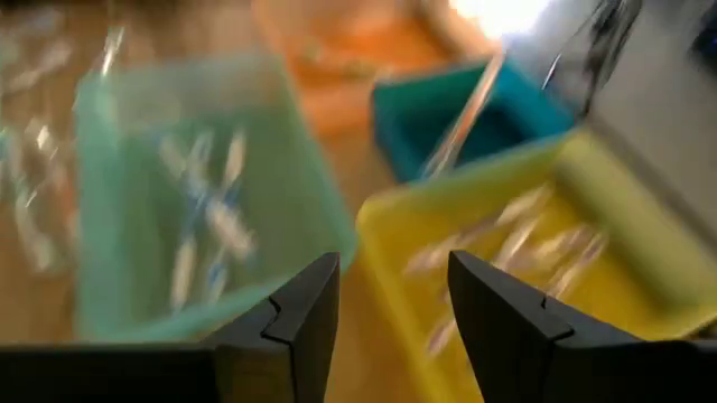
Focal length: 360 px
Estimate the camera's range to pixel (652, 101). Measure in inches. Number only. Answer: 74.6
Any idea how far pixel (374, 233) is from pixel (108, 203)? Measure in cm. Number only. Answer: 23.6
